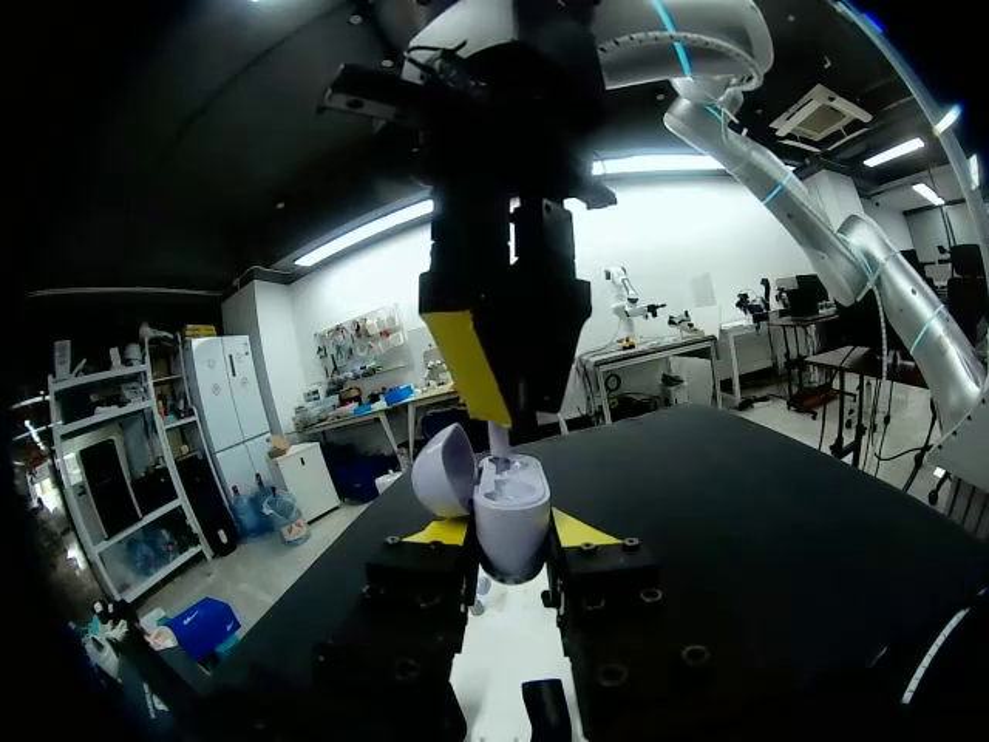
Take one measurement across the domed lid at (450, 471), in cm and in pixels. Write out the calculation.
Physical size ~ 2.0 cm
Edge pixels: (411, 471), (475, 471)
Size in pixels = 475 - 411 = 64 px
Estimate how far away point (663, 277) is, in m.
2.855
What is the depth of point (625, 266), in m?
2.889
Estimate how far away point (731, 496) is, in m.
0.292
